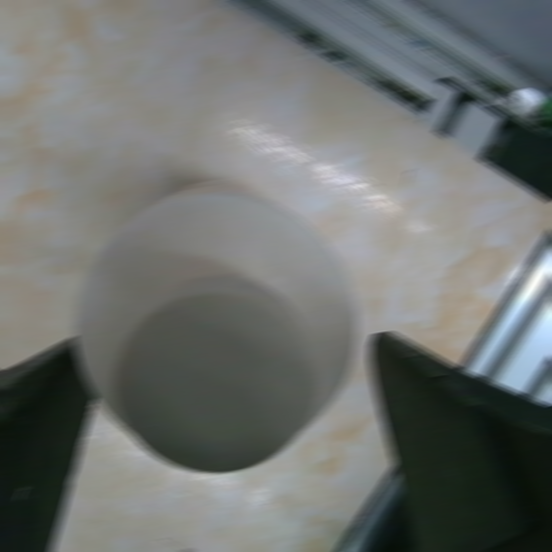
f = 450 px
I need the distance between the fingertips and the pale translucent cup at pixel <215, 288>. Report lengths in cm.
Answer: 7.1 centimetres
